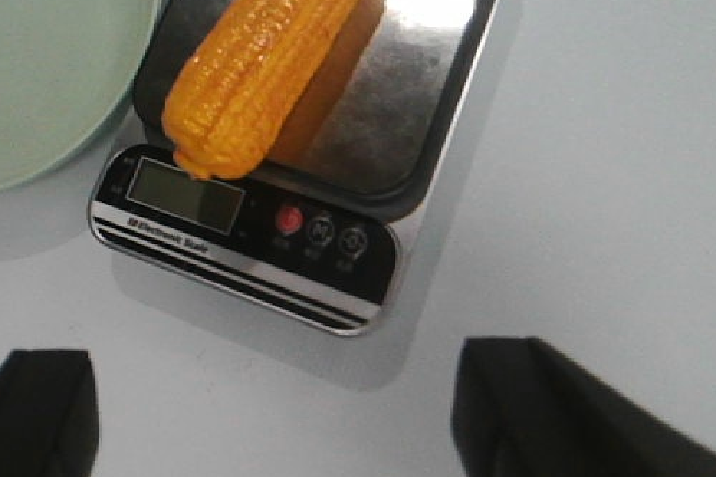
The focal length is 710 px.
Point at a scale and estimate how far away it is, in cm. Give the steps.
Pixel: (309, 237)
Edges: (159, 25), (450, 133)
Size in the image = sqrt((450 - 159)^2 + (133 - 25)^2) = 310 px
True size: about 14.3 cm
Depth = focal length * true size / size in the image = 710 * 14.3 / 310 = 32.8 cm
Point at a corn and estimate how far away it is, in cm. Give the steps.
Pixel: (232, 96)
Edges: (232, 3), (324, 58)
Size in the image = sqrt((324 - 232)^2 + (58 - 3)^2) = 107 px
True size: about 4.4 cm
Depth = focal length * true size / size in the image = 710 * 4.4 / 107 = 29.2 cm
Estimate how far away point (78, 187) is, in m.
0.365
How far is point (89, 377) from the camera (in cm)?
10.5
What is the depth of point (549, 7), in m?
0.329
